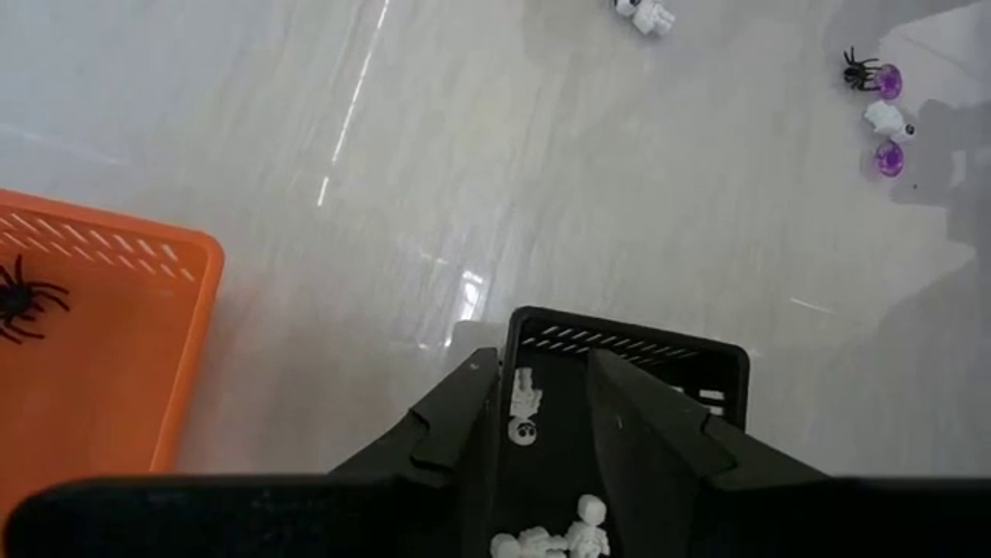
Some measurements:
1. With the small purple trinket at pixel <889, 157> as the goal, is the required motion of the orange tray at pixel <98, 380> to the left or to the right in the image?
right
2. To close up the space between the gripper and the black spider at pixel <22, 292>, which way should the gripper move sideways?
left
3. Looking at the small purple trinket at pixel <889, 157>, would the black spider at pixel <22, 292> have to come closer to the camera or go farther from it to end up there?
farther
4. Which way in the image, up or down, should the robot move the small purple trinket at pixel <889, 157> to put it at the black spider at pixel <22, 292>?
down
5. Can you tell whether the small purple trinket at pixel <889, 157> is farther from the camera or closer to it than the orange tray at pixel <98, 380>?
farther
